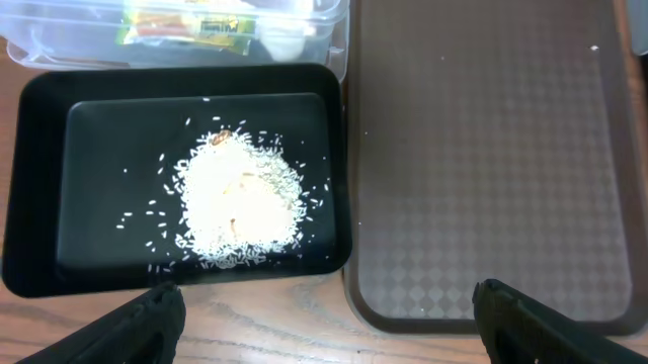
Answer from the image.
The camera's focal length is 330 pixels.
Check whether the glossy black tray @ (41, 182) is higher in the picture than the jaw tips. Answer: yes
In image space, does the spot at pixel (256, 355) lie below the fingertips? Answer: yes
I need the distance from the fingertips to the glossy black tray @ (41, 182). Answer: 0.308 m
